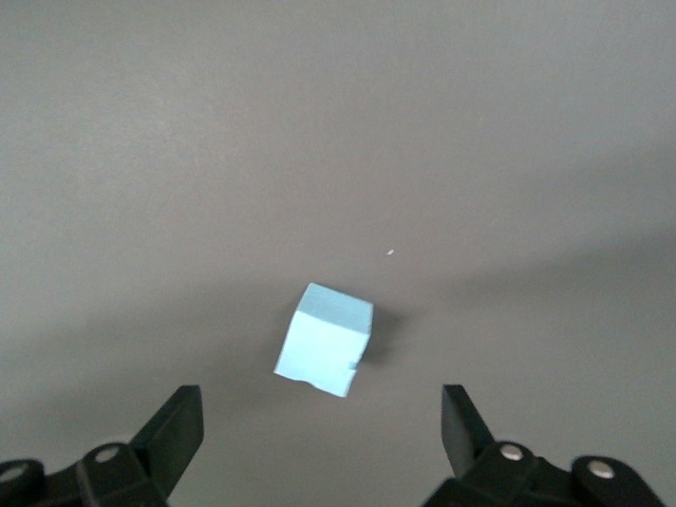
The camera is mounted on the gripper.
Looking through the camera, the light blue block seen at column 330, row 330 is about 29.6 centimeters away.
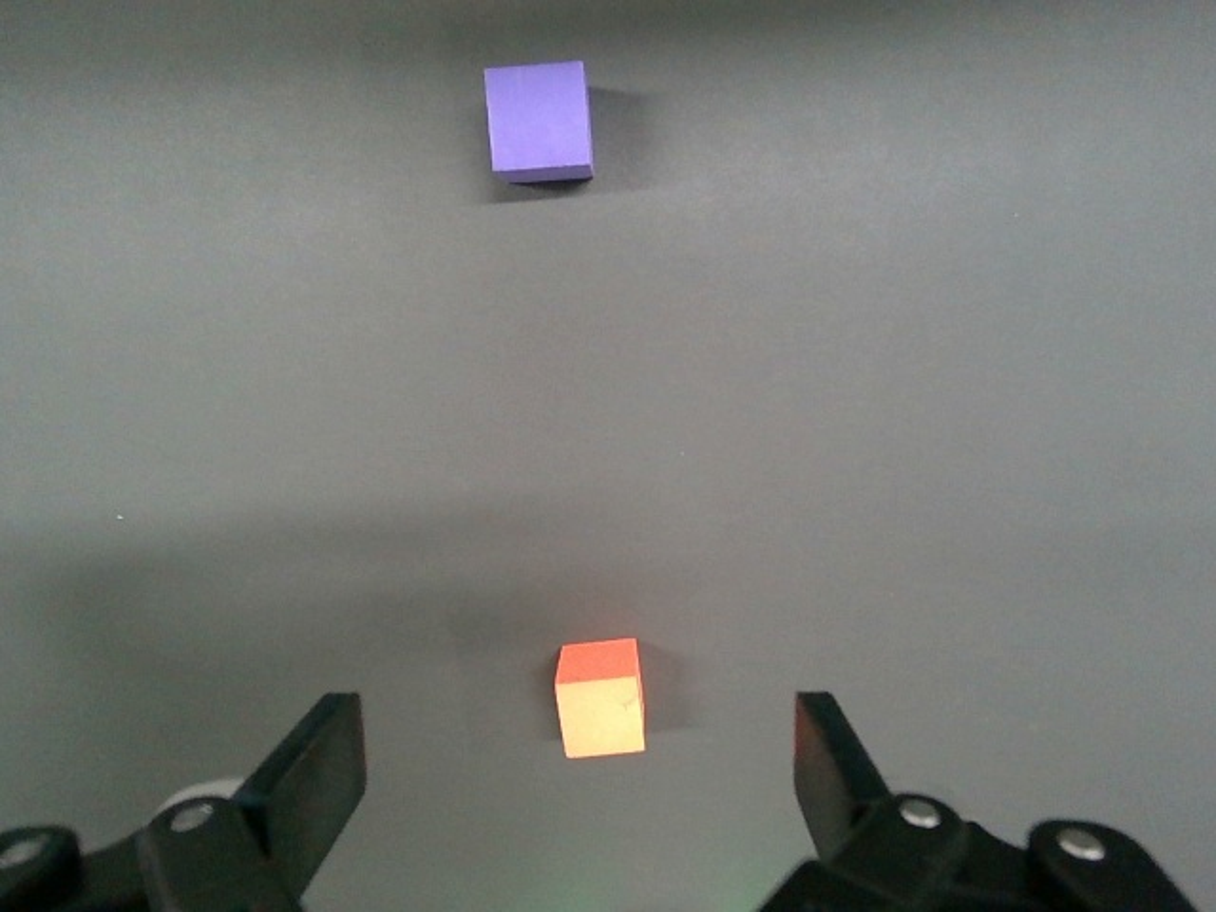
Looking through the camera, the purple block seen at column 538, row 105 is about 44.4 centimeters away.
